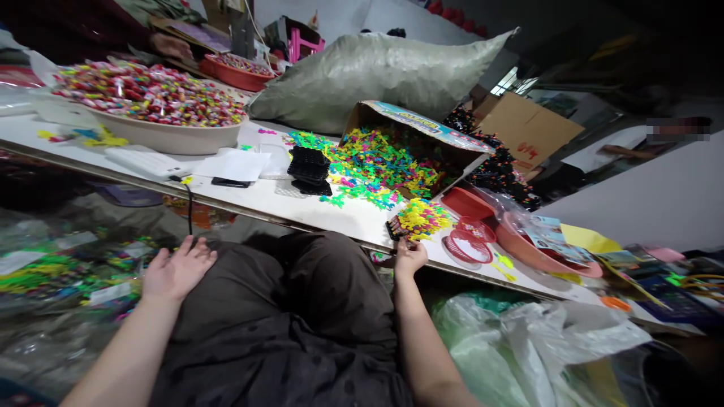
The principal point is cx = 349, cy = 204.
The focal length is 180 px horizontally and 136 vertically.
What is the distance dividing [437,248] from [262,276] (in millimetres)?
491

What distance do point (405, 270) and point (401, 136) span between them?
0.69 meters

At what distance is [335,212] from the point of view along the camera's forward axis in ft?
1.62

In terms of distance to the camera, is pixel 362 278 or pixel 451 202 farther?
pixel 451 202

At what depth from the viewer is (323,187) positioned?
529mm

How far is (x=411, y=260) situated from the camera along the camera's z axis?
0.40 metres

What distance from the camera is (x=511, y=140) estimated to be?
4.159 ft

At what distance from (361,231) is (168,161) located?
0.50 m

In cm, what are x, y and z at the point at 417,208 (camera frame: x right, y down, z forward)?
(16.1, 1.4, 42.0)

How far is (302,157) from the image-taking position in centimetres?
45.2

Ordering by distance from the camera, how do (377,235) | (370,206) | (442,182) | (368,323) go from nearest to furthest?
(368,323) < (377,235) < (370,206) < (442,182)

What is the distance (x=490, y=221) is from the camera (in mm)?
771

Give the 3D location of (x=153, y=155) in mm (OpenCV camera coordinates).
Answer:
(-435, -143, 390)

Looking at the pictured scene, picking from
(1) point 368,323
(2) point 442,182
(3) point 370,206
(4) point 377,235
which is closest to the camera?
(1) point 368,323

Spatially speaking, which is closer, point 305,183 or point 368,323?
point 368,323

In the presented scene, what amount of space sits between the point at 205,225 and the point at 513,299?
136.2 centimetres

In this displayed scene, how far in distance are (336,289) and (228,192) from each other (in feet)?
1.23

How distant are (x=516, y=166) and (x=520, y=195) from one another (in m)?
0.73

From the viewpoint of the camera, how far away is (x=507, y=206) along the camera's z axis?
694mm

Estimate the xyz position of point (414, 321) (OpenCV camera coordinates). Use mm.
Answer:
(120, 288, 327)

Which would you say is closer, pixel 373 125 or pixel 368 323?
pixel 368 323

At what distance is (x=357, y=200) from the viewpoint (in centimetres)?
57.1

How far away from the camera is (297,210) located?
45.4 cm
